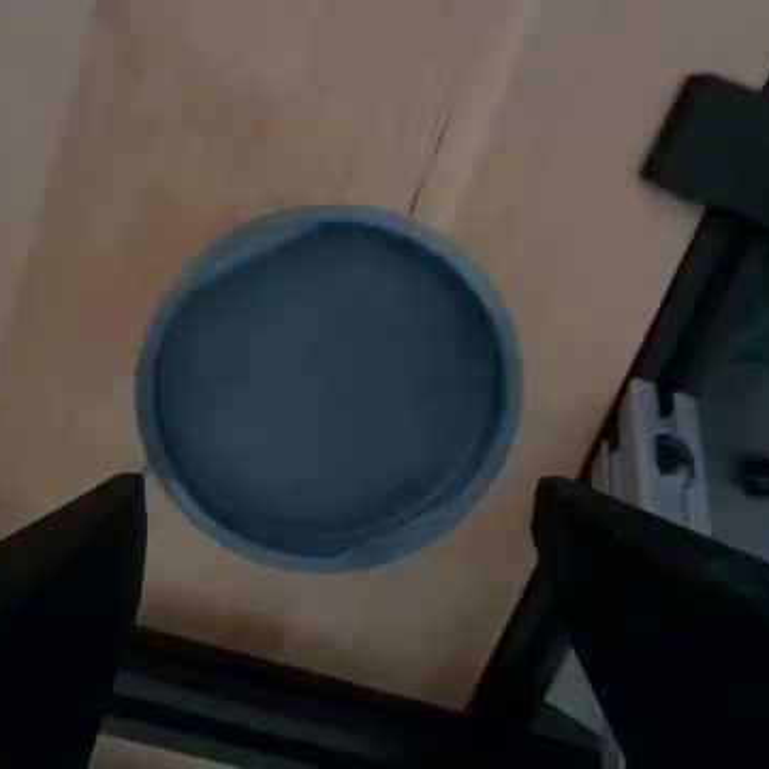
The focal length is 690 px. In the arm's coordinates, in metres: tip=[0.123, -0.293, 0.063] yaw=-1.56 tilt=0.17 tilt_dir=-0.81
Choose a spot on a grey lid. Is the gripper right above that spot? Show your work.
Grey lid: at (342, 441)
Spot straight below the gripper: (330, 469)
Offset right in the picture ~ 0.002 m
Offset up in the picture ~ 0.005 m
Picture right, in the arm's axes = (cos(yaw), sin(yaw)) = (cos(-1.56), sin(-1.56)) = (0.011, -1.000)
Picture up, in the arm's axes = (-sin(yaw), cos(yaw)) = (1.000, 0.011)
Move = offset right * picture right + offset up * picture up = 0.002 * (0.011, -1.000) + 0.005 * (1.000, 0.011) = (0.005, -0.002) m
Goal = tip + move = (0.123, -0.293) + (0.005, -0.002) = (0.128, -0.295) m
Length of the move = sqrt(0.005**2 + (-0.002)**2) = 0.005 m
Lined up (within 0.02 m)? 0.005 < 0.02, so yes
